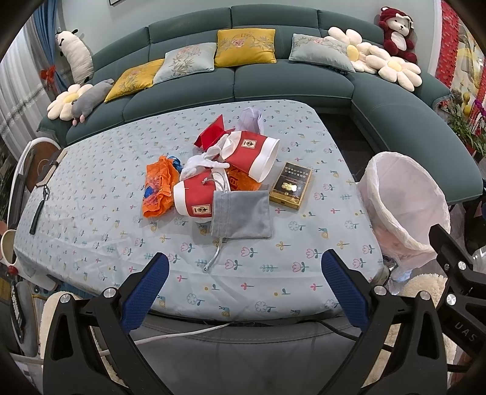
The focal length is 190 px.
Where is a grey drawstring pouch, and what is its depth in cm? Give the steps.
Pixel: (241, 214)
Opposite edges: (240, 191), (241, 239)
Size in pixels = sqrt((241 - 240)^2 + (239 - 191)^2) = 48 px
Real size ≈ 7.4 cm
Distance from the camera = focal length * real size / size in pixels = 190 * 7.4 / 48 = 29.3 cm
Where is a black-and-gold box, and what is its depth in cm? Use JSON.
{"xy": [291, 186], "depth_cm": 32.0}
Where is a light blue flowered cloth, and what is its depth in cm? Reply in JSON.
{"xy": [90, 194], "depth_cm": 38.0}
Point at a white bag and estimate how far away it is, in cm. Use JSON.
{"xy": [403, 204], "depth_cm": 37.9}
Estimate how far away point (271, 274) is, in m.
0.24
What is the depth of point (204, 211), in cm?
26.9
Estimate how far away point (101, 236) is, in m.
0.30
